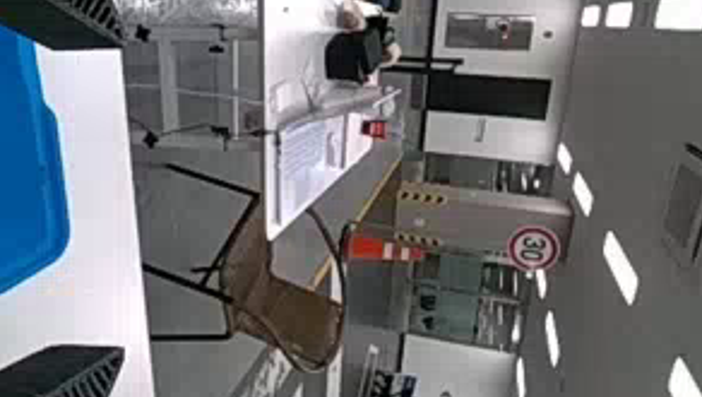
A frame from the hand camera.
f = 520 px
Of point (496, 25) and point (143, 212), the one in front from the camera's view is point (143, 212).
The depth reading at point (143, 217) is 189 cm.
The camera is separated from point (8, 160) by 38 cm.
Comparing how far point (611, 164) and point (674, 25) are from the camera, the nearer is point (674, 25).
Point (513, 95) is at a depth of 930 cm.
